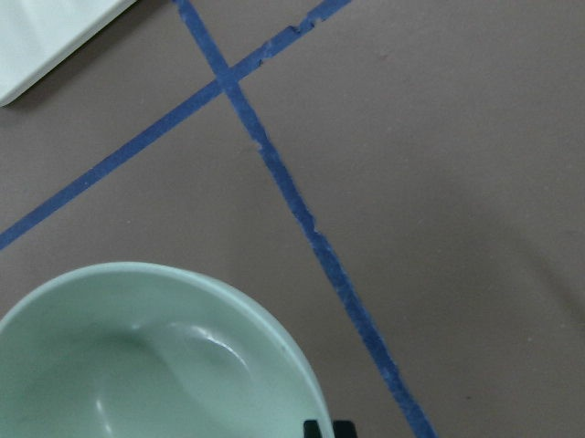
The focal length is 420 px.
farther from lens, the surface at (174, 163) or the surface at (571, 217) ... surface at (174, 163)
the surface at (520, 226) z distance from camera (cm) ... 20.1
distance between the surface at (174, 163) and the surface at (571, 217) (cm) ... 21.2
measured depth of the surface at (558, 45) (cm) ... 20.1
farther from viewpoint the surface at (42, 345) vs the surface at (343, 155) ... surface at (343, 155)
the surface at (534, 160) z distance from camera (cm) ... 20.1
the surface at (520, 226)–the surface at (534, 160) distance (cm) ... 3.3
distance from the surface at (558, 45) to the surface at (42, 345) (cm) ... 27.6
